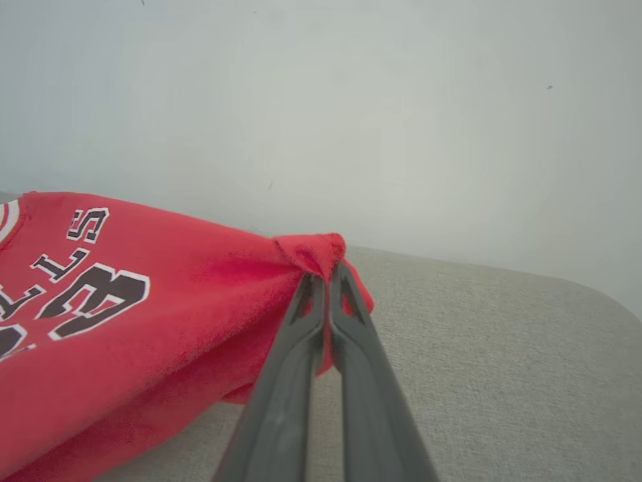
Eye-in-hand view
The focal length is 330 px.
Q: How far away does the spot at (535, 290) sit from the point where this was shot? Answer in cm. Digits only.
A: 35.5
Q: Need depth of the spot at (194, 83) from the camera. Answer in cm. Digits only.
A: 51.1
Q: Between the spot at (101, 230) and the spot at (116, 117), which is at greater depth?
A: spot at (116, 117)
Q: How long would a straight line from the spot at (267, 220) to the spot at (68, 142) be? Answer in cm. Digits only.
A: 36.8
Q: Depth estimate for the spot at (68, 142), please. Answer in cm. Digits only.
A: 59.1
